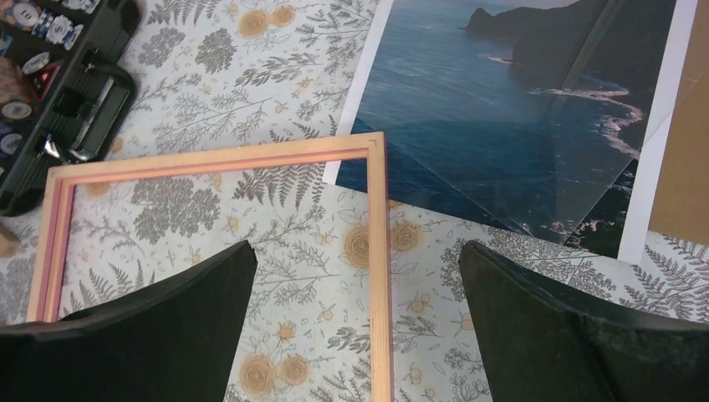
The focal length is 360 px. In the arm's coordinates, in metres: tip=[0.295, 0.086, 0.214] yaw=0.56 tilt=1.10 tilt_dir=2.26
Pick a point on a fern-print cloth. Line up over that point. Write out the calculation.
Fern-print cloth: pixel (242, 66)
Where the gripper would land: (414, 268)
Offset right in the picture ≈ -0.201 m
Offset up in the picture ≈ 0.246 m
Picture right, in the arm's axes = (cos(yaw), sin(yaw)) = (cos(0.56), sin(0.56)) = (0.847, 0.531)
Picture up, in the arm's axes = (-sin(yaw), cos(yaw)) = (-0.531, 0.847)
Move = offset right × picture right + offset up × picture up = -0.201 × (0.847, 0.531) + 0.246 × (-0.531, 0.847) = (-0.301, 0.102) m
Target = tip + move = (0.295, 0.086) + (-0.301, 0.102) = (-0.006, 0.188) m
Distance to move = √((-0.301)² + 0.102²) = 0.318 m
Lined up before moving (within 0.02 m)? 0.318 ≥ 0.02, so no
